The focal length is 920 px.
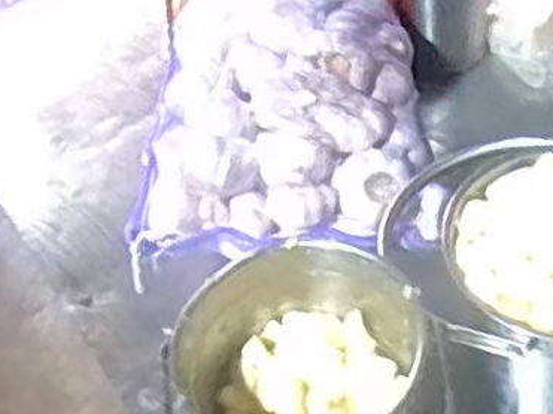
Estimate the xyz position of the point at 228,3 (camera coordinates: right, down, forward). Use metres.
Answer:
(-0.037, -0.158, 0.709)

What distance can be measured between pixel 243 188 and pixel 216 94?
74mm

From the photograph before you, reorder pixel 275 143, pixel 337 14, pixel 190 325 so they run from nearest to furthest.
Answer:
pixel 190 325, pixel 275 143, pixel 337 14

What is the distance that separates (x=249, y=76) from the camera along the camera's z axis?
0.655m

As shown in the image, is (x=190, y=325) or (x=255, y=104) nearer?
(x=190, y=325)

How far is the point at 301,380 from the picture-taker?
534mm

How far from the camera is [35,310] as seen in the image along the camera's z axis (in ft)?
5.691

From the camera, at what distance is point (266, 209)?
2.103 ft

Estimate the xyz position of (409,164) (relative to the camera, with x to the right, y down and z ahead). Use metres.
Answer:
(0.092, -0.029, 0.630)

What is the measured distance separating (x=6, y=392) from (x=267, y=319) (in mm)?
1186

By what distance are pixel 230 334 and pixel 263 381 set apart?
35 mm

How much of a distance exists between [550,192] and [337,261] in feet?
0.423

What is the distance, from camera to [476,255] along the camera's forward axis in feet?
1.675

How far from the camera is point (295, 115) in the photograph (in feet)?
2.052

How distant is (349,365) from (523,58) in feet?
1.149

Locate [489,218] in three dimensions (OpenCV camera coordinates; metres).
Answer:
(0.123, 0.006, 0.527)

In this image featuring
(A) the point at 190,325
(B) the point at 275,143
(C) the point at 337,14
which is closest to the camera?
(A) the point at 190,325

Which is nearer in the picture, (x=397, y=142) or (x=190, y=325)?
(x=190, y=325)

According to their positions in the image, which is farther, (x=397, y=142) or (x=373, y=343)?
(x=397, y=142)

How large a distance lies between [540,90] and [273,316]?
34.7 centimetres

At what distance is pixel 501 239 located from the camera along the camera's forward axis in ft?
1.681

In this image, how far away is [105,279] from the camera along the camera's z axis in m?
0.709

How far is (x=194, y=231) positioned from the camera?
0.640 m
